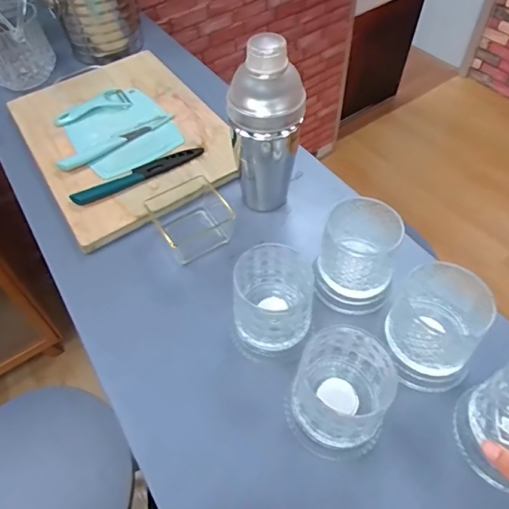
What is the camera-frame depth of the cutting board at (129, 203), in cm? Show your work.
Edges: (60, 210), (228, 125)
Real size across the view ≈ 29.3 cm
Size in the image = √((228 - 60)² + (210 - 125)²) = 188 px
Focal length ≈ 460 px
Depth = focal length × real size / size in the image = 460 × 29.3 / 188 = 71.7 cm
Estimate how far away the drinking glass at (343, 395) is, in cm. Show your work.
Edges: (344, 325), (343, 450)
Real size across the view ≈ 11.3 cm
Size in the image = √((344 - 343)² + (450 - 325)²) = 125 px
Depth = focal length × real size / size in the image = 460 × 11.3 / 125 = 41.6 cm
